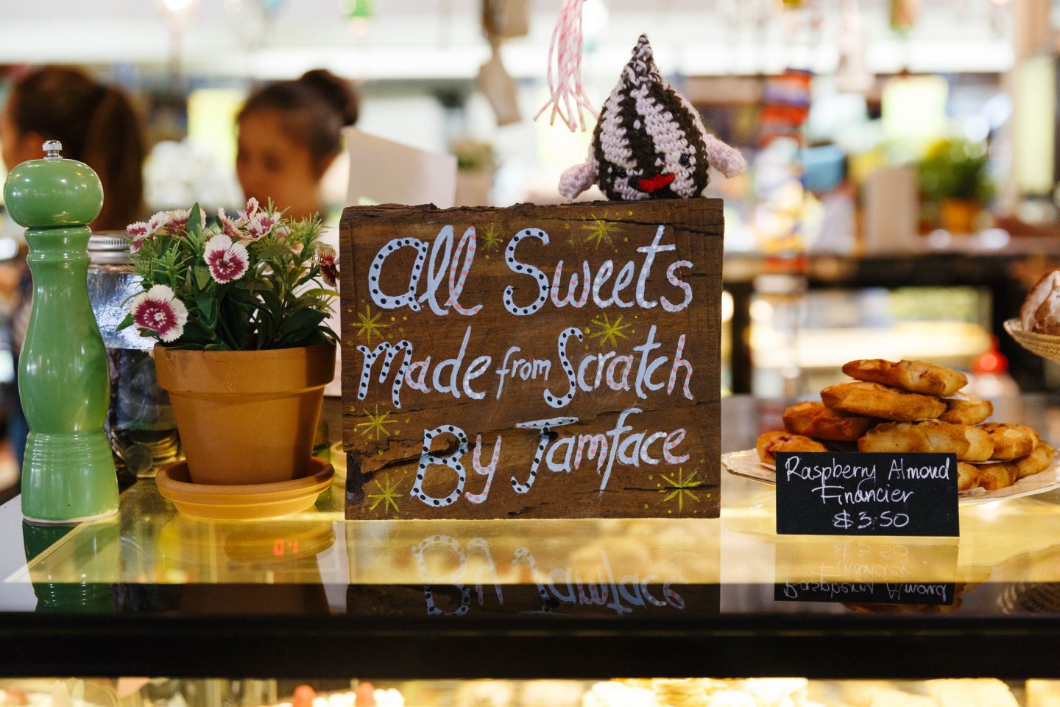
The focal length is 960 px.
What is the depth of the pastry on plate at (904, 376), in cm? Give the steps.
Opposite edges: (845, 364), (965, 386)
True size ~ 13.3 cm
Apparent size = sqrt((965 - 845)**2 + (386 - 364)**2) = 122 px
Depth = focal length * true size / apparent size = 960 * 13.3 / 122 = 104.7 cm
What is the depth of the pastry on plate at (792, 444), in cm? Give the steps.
Opposite edges: (760, 460), (824, 444)
True size ~ 7.3 cm
Apparent size = sqrt((824 - 760)**2 + (460 - 444)**2) = 66 px
Depth = focal length * true size / apparent size = 960 * 7.3 / 66 = 106.2 cm
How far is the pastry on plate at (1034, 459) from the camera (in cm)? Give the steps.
Opposite edges: (1017, 477), (1054, 447)
True size ~ 5.1 cm
Apparent size = sqrt((1054 - 1017)**2 + (477 - 447)**2) = 48 px
Depth = focal length * true size / apparent size = 960 * 5.1 / 48 = 102.0 cm
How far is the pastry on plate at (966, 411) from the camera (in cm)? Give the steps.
Opposite edges: (945, 408), (993, 411)
True size ~ 5.2 cm
Apparent size = sqrt((993 - 945)**2 + (411 - 408)**2) = 48 px
Depth = focal length * true size / apparent size = 960 * 5.2 / 48 = 104.0 cm
